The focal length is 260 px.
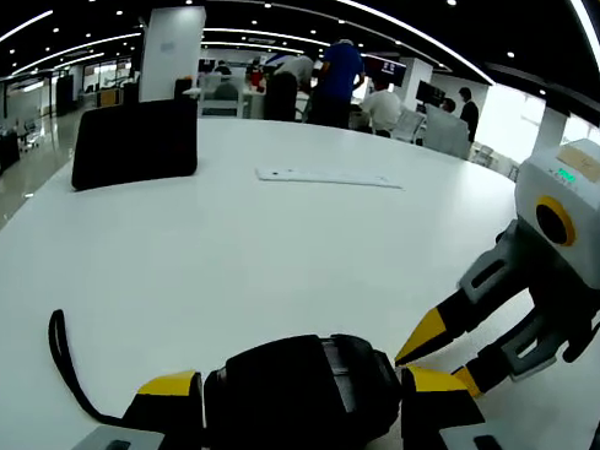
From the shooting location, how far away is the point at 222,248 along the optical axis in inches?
9.82

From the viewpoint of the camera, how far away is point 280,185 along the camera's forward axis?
40.1cm

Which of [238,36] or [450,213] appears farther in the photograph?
[238,36]

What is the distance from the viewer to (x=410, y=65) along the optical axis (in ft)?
17.039

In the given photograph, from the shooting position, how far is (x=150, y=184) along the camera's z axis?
1.138 ft

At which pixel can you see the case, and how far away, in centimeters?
(303, 407), 6.3 centimeters

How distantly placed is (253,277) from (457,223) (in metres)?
0.378

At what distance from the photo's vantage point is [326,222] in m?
0.327

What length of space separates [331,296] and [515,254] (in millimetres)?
153

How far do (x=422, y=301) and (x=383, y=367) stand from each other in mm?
170

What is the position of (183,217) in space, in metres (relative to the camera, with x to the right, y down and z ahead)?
(-0.137, -0.010, 0.286)

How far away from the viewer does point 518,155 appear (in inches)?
152.75

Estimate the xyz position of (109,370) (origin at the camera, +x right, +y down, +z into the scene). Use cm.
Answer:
(-13.0, 9.3, 11.9)

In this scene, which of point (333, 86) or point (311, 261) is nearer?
point (311, 261)

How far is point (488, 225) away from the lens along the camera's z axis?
44.9 cm

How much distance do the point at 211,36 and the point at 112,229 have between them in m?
6.914

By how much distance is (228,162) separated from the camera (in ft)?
1.517

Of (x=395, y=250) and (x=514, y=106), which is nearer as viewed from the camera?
(x=395, y=250)
